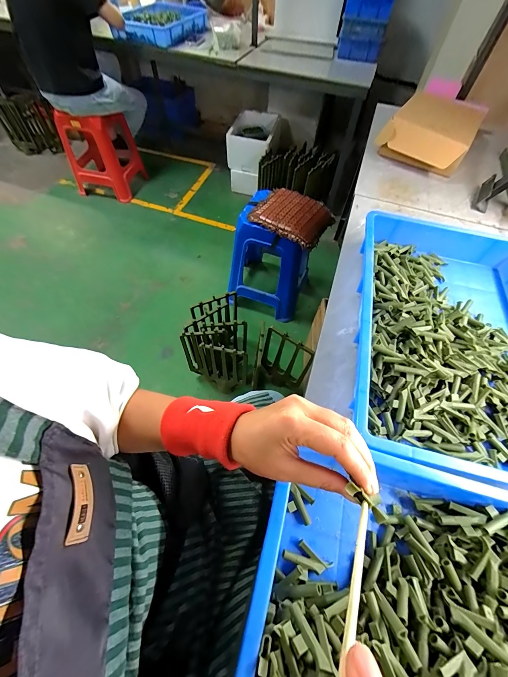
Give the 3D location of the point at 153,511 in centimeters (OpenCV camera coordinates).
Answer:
(-13.7, 23.7, 36.8)

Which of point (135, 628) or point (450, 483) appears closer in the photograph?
point (135, 628)

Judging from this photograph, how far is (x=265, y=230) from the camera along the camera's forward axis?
111.6 centimetres

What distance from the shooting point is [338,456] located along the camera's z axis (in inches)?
8.23

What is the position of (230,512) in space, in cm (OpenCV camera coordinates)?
(-4.5, 32.9, 50.8)

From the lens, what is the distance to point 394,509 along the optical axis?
377 millimetres

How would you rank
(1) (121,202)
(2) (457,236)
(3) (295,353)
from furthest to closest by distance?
1. (1) (121,202)
2. (3) (295,353)
3. (2) (457,236)

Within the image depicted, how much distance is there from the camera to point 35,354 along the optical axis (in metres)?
0.265

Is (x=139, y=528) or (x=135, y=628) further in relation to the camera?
(x=139, y=528)

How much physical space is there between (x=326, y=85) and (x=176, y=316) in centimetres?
162.1

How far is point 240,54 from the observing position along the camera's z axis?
4.637ft

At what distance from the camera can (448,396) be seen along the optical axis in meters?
0.451

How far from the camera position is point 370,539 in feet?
1.176

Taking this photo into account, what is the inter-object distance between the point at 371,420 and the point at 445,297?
1.203 ft

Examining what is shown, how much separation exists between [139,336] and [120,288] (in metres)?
0.277

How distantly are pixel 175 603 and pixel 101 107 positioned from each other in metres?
2.151

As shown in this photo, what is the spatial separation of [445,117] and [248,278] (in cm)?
104.7

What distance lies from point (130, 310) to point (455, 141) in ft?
4.989

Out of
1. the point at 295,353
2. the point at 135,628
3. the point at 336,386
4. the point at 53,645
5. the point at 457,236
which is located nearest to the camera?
the point at 53,645

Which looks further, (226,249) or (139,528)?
(226,249)

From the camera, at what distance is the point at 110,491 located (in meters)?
0.252

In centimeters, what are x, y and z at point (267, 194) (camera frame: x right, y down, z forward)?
(6.2, -64.9, 125.4)

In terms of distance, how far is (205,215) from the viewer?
6.158 feet
